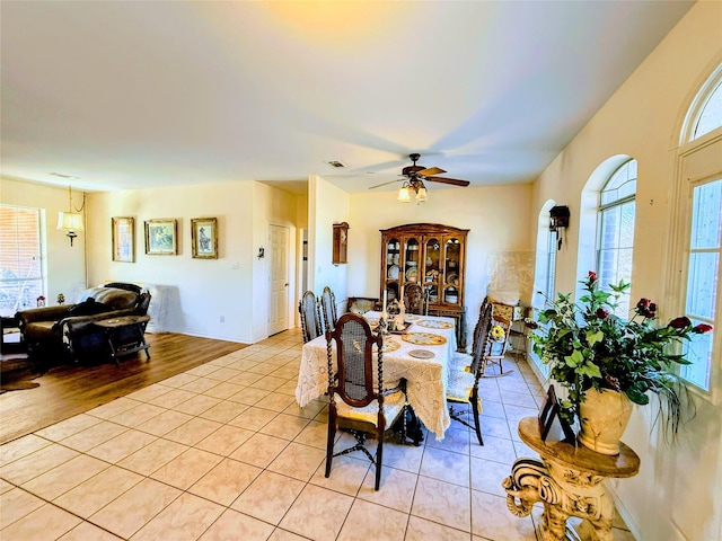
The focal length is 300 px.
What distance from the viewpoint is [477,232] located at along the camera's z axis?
499 centimetres

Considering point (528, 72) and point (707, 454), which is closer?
point (707, 454)

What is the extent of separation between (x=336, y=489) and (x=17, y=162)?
5696mm

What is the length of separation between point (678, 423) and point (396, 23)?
2.30m

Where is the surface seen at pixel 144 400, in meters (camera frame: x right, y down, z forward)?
(-2.11, 1.27, 2.96)

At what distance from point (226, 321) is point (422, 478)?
4.11 metres

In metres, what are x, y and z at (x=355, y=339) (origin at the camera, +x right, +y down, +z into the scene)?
(-0.03, 0.44, 1.91)

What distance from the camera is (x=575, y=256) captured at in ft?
8.84

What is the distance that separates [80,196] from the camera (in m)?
5.99

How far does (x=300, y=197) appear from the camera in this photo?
19.5 ft

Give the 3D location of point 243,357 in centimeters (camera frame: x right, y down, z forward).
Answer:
(-165, 122, 423)

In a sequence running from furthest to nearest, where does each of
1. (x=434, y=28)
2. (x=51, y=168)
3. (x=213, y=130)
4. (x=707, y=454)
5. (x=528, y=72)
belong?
(x=51, y=168), (x=213, y=130), (x=528, y=72), (x=434, y=28), (x=707, y=454)

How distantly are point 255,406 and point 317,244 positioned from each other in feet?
7.72

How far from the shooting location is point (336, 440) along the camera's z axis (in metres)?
2.42

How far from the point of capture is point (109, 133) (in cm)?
300

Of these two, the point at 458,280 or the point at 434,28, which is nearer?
the point at 434,28

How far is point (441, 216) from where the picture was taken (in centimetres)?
514

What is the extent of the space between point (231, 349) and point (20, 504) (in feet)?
9.38

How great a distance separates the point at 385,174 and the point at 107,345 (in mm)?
4400

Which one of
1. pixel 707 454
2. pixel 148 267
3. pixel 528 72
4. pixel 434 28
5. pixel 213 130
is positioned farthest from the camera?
pixel 148 267

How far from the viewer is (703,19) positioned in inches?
51.8

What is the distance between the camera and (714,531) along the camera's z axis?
116 cm

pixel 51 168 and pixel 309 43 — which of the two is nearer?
pixel 309 43
